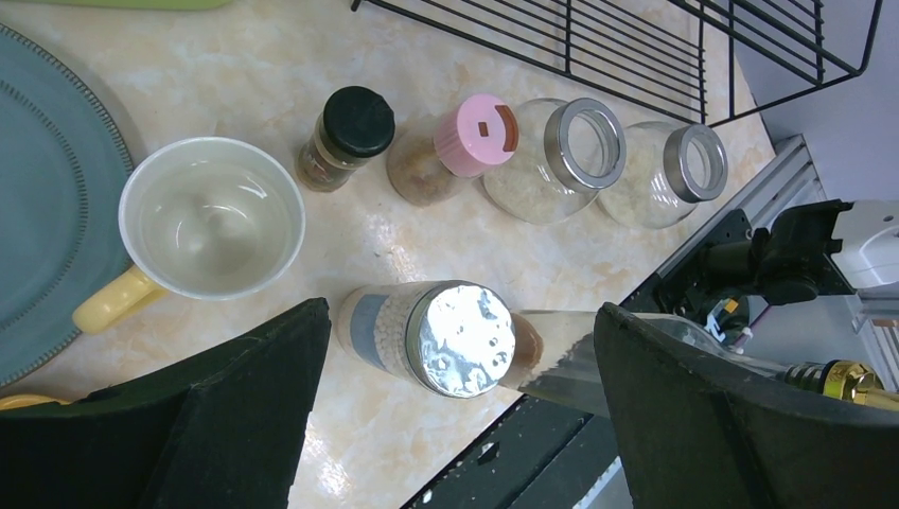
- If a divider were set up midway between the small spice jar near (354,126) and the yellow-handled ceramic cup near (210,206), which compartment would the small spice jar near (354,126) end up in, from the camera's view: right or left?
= right
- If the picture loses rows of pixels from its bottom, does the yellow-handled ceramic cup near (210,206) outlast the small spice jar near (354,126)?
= no
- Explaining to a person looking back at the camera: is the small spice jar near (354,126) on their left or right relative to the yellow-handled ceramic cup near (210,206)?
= left
